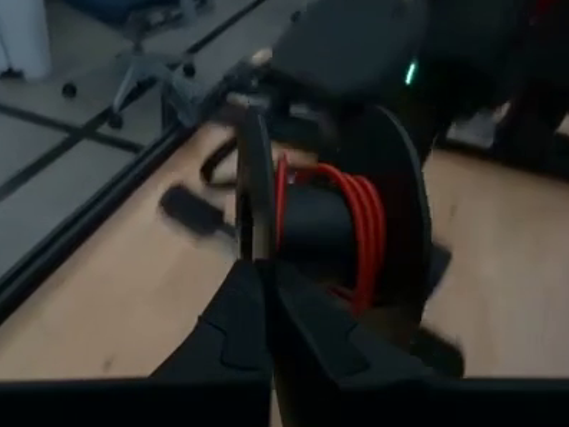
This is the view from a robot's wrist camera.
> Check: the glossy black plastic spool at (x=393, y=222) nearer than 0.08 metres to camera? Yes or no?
no
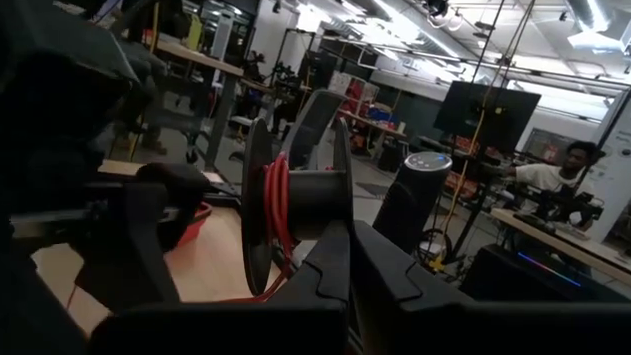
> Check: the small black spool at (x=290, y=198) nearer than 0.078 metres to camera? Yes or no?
no
